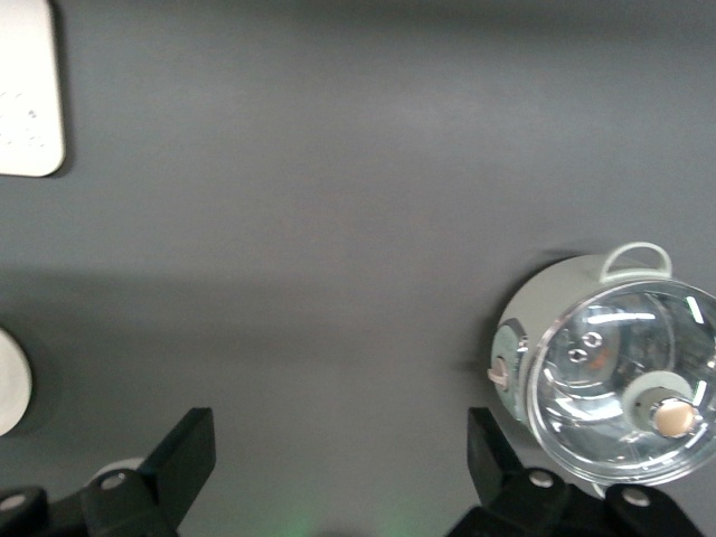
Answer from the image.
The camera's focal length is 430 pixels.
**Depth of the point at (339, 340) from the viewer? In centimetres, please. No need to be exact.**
Looking through the camera, the point at (339, 340) is about 59 centimetres away.

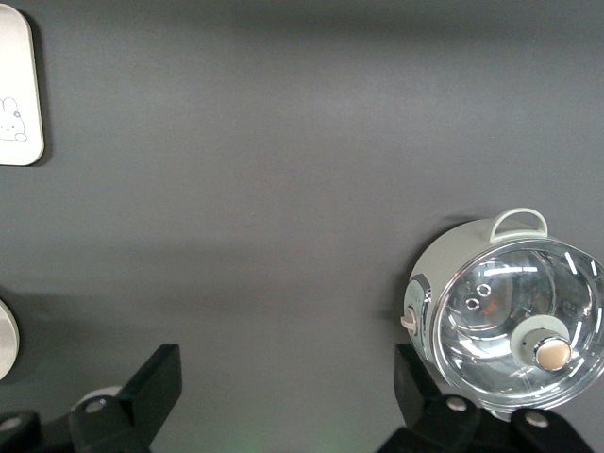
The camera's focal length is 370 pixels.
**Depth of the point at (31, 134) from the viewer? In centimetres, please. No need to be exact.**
Looking through the camera, the point at (31, 134) is about 54 centimetres away.

